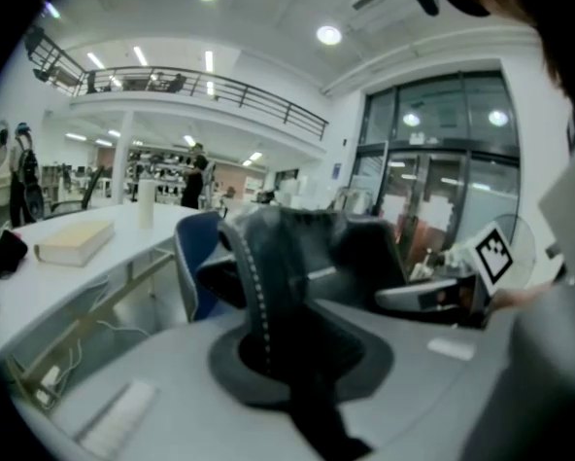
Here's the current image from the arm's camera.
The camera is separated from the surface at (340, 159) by 132.8 inches.
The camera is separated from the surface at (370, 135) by 115.6 inches.
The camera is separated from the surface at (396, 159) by 92.0 inches.
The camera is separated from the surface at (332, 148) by 142.8 inches.
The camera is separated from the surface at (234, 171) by 222.0 inches.
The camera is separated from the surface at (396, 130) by 92.0 inches.
